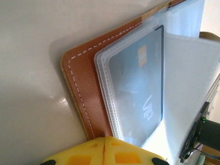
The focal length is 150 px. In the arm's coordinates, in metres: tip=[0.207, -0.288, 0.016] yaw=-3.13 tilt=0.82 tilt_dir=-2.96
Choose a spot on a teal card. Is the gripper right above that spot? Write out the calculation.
Teal card: pixel (138, 85)
Spot straight below the gripper: (101, 142)
Offset right in the picture ≈ 0.033 m
Offset up in the picture ≈ 0.032 m
Picture right, in the arm's axes = (cos(yaw), sin(yaw)) = (cos(-3.13), sin(-3.13)) = (-1.000, -0.012)
Picture up, in the arm's axes = (-sin(yaw), cos(yaw)) = (0.012, -1.000)
Move = offset right × picture right + offset up × picture up = 0.033 × (-1.000, -0.012) + 0.032 × (0.012, -1.000) = (-0.033, -0.032) m
Goal = tip + move = (0.207, -0.288) + (-0.033, -0.032) = (0.174, -0.320) m
Length of the move = √((-0.033)² + (-0.032)²) = 0.046 m
Lined up (within 0.02 m)? 0.046 ≥ 0.02, so no
